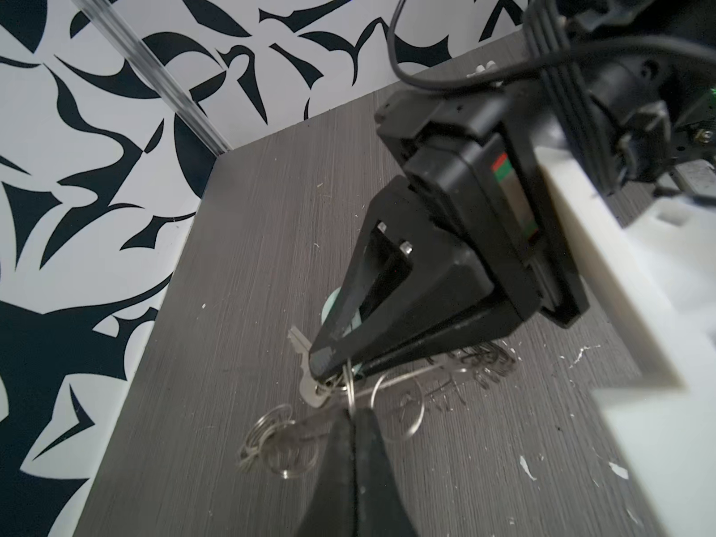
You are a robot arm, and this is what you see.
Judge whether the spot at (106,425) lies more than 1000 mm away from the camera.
No.

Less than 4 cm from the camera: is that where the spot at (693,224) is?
No.

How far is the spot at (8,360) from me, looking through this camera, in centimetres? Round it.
38 cm.

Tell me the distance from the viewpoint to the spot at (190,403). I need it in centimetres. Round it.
40 cm.

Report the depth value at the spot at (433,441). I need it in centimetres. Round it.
28 cm.

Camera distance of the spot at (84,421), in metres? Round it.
0.44 m.

